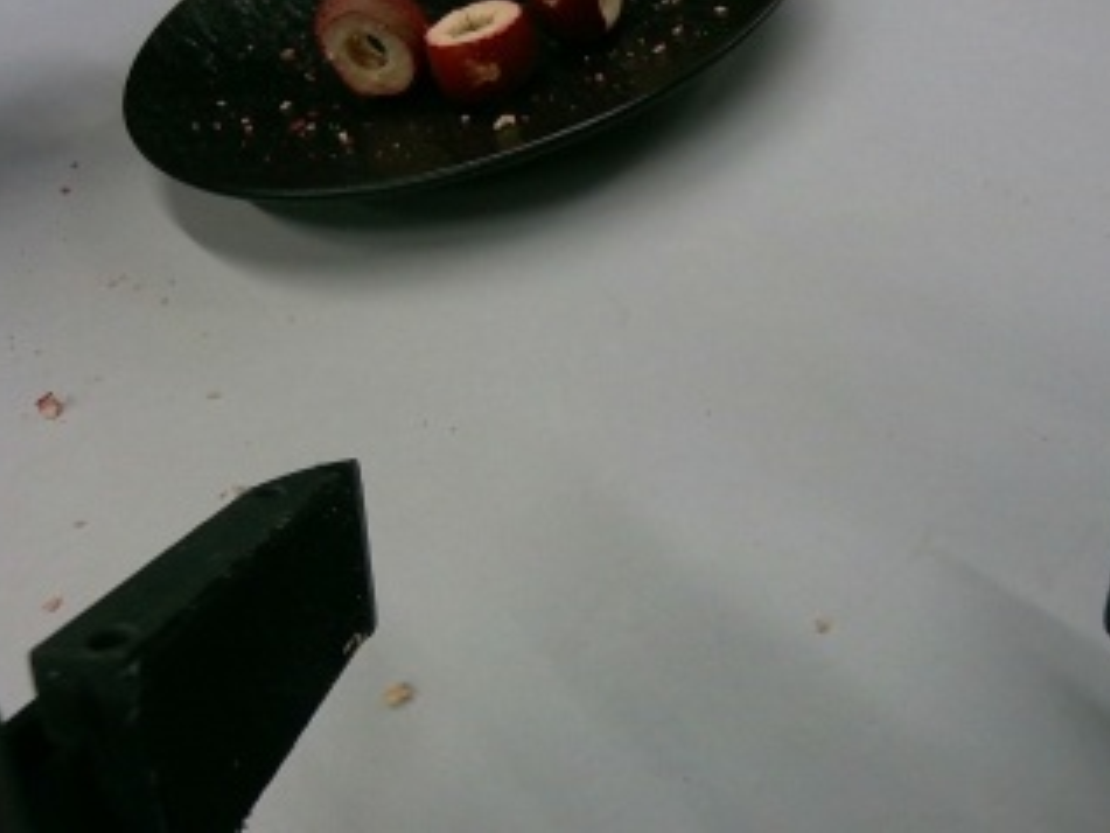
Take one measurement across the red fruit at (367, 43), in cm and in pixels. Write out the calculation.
Real size ≈ 2.8 cm
Opposite edges: (320, 43), (421, 43)
Size in the image = 421 − 320 = 101 px
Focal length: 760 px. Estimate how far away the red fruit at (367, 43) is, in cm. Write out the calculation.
Distance = focal length × real size / size in the image = 760 × 2.8 / 101 = 21.1 cm
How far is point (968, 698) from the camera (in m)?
0.11
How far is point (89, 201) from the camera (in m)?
0.23
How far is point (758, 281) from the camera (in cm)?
16.5
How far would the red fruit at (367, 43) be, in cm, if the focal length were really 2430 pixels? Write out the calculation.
Distance = focal length × real size / size in the image = 2430 × 2.8 / 101 = 67.4 cm
